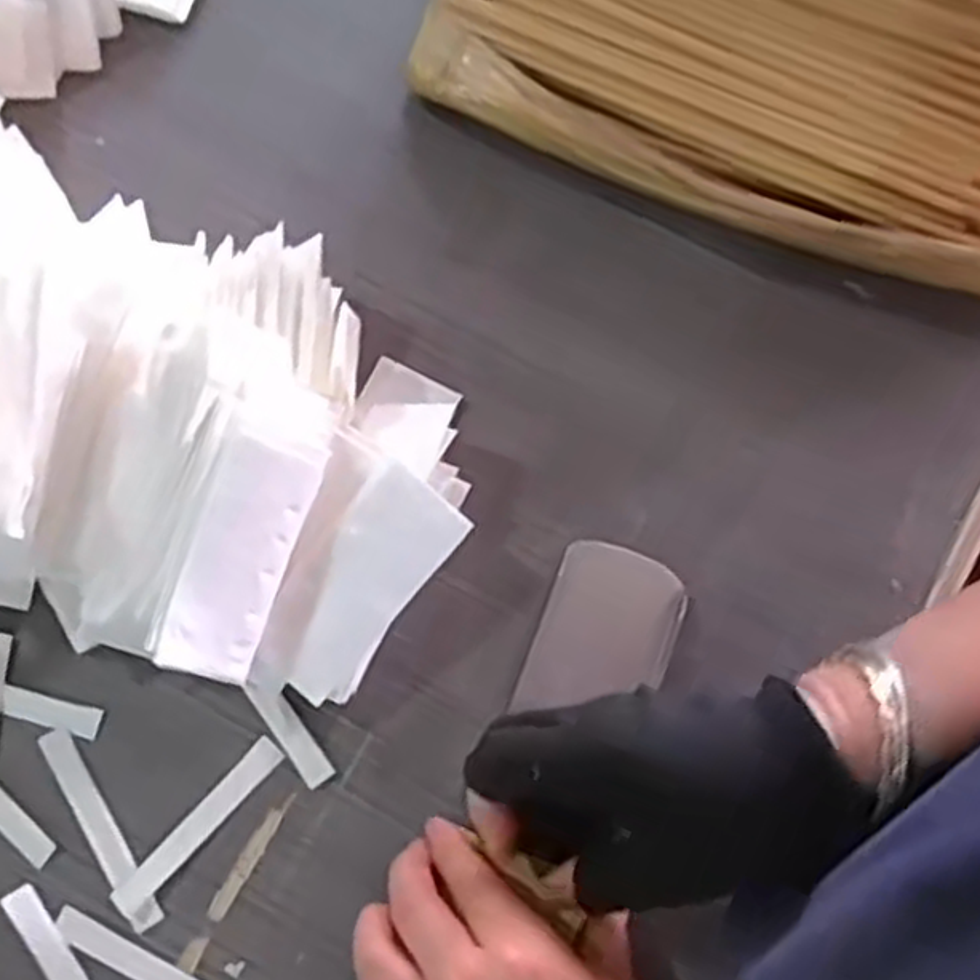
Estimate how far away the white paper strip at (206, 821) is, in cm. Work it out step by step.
Edges: (279, 748), (124, 917)
True span ≈ 9.7 cm
Apparent span = √((279 − 124)² + (917 − 748)²) = 229 px
Focal length ≈ 1050 px
Distance from the camera = focal length × true span / apparent span = 1050 × 9.7 / 229 = 44.5 cm
